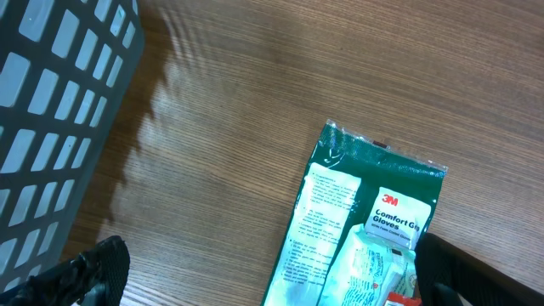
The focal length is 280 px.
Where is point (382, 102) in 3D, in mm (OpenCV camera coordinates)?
(117, -54, 293)

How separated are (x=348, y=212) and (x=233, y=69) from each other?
0.186 m

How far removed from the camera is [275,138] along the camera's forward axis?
0.938 feet

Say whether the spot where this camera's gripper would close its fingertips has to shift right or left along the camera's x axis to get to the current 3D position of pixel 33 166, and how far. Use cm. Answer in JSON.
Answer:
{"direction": "left", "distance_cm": 15.2}

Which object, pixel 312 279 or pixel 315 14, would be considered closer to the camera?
pixel 312 279

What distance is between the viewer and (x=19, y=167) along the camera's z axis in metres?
0.161

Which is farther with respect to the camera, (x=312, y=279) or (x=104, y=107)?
(x=312, y=279)

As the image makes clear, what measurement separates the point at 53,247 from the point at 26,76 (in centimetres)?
16.7

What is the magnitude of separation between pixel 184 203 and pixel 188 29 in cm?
18.2

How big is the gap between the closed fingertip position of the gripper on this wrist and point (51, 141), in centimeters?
17.7

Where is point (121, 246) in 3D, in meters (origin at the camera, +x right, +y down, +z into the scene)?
(-0.049, 0.030, 0.089)

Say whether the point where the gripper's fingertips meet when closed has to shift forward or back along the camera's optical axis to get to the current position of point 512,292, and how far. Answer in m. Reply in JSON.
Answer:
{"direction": "back", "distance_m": 0.034}

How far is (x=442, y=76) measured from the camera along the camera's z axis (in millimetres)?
297

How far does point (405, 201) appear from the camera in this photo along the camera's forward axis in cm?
27.3

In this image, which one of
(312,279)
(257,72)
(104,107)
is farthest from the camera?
(257,72)

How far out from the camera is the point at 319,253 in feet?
0.867

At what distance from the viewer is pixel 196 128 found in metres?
0.284

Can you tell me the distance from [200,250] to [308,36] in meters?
0.249

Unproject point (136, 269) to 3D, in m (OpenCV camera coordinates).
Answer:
(-0.136, 0.116, 0.273)

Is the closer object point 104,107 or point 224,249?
point 104,107

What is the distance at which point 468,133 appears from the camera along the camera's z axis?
29.4 centimetres

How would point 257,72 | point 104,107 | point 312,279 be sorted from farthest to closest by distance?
point 257,72, point 312,279, point 104,107

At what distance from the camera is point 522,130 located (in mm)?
297

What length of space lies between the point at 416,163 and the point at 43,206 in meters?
0.329

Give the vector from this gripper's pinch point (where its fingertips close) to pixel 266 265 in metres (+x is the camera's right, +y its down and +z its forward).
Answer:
(-0.006, 0.079, 0.182)

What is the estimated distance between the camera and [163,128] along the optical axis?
282 millimetres

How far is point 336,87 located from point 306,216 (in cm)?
13.7
